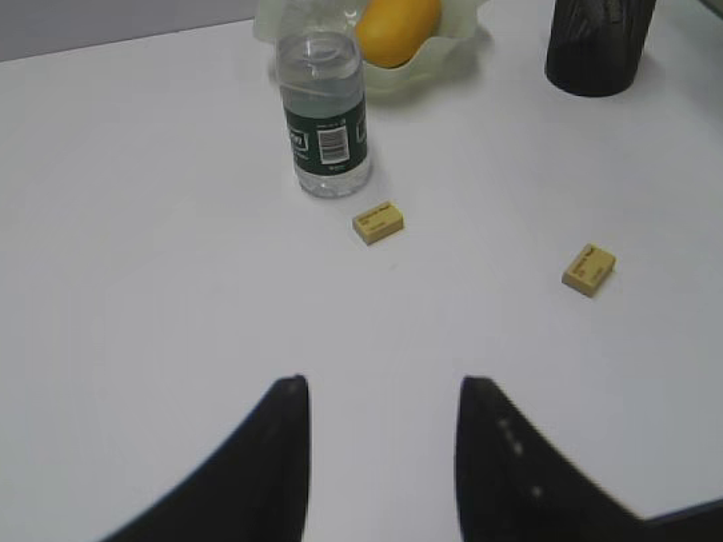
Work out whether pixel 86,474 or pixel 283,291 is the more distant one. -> pixel 283,291
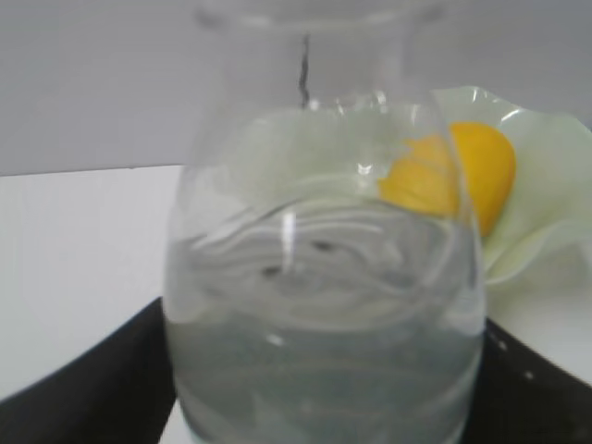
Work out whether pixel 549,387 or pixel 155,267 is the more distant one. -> pixel 155,267
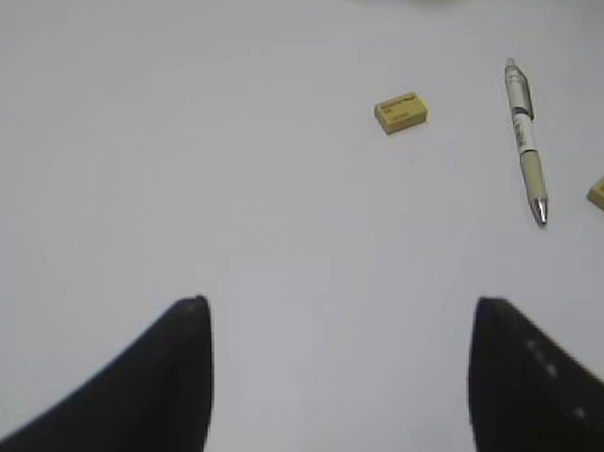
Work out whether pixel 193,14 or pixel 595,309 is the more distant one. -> pixel 193,14
